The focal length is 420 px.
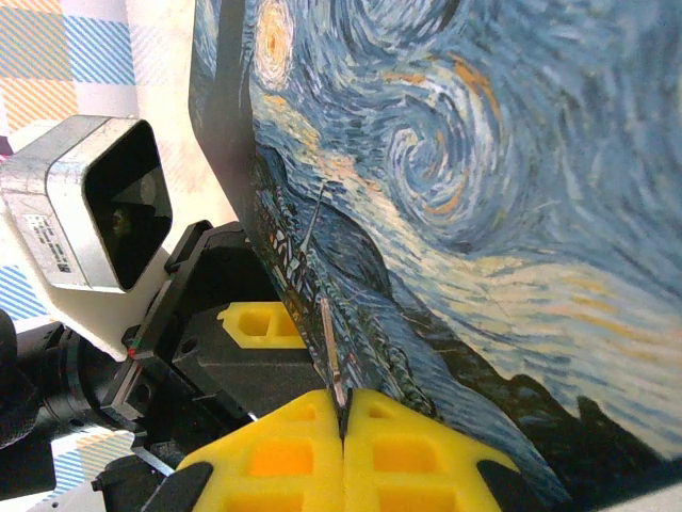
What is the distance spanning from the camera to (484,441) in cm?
6.9

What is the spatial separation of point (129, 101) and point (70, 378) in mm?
610

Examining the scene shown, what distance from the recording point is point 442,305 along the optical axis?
0.07m

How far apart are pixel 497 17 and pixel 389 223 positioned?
0.04m

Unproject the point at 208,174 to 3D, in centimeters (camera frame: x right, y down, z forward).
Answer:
(-12.1, -7.9, 39.6)

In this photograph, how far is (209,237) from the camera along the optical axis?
177 millimetres

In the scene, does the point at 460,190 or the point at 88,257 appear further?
the point at 88,257

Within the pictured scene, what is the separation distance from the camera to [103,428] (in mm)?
178

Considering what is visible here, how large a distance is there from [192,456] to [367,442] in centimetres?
2.8

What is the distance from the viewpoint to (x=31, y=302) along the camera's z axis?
64.2 cm

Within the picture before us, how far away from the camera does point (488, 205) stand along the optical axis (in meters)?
0.06

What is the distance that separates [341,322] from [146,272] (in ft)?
0.34

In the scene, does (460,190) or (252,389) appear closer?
(460,190)

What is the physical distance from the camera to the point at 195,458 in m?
0.07

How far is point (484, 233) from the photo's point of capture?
0.06 meters

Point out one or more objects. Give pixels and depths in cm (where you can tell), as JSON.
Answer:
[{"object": "key", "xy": [331, 357]}, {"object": "night-sky-print box", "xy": [458, 192], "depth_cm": 6.4}]

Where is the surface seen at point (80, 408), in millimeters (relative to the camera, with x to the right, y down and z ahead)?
(-105, 62, 170)
